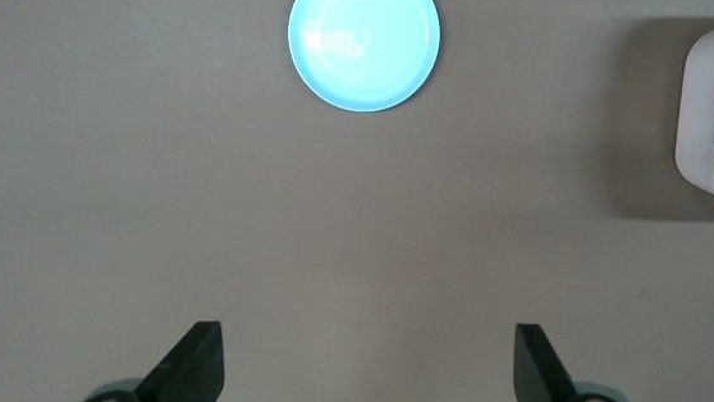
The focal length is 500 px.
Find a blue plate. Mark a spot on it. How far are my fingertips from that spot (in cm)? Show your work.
Where the fingertips would meet: pixel (368, 351), depth ≈ 16.4 cm
Blue plate: pixel (365, 27), depth ≈ 61.6 cm
Ahead = object depth - fingertip depth = 61.6 - 16.4 = 45.2 cm
Right of the fingertips ≈ -3.2 cm
Down from the fingertips ≈ -23.2 cm
Total distance = sqrt(ahead^2 + right^2 + down^2) = sqrt(45.2^2 + (-3.2)^2 + (-23.2)^2) = 50.9 cm
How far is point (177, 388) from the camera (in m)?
0.120
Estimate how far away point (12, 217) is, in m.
0.674
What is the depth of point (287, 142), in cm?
64.6
